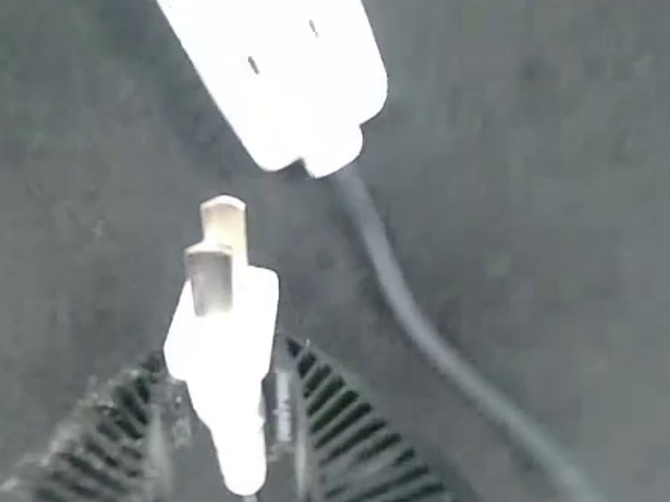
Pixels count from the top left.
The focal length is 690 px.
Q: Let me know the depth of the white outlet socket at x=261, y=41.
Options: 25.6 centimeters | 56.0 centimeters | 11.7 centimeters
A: 11.7 centimeters
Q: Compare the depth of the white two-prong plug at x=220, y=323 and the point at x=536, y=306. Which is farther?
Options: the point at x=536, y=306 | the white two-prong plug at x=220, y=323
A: the point at x=536, y=306
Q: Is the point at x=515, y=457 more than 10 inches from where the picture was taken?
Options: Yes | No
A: No
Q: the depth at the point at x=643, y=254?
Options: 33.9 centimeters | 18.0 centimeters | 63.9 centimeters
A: 18.0 centimeters
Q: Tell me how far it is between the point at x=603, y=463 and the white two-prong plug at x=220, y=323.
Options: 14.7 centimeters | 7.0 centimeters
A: 14.7 centimeters
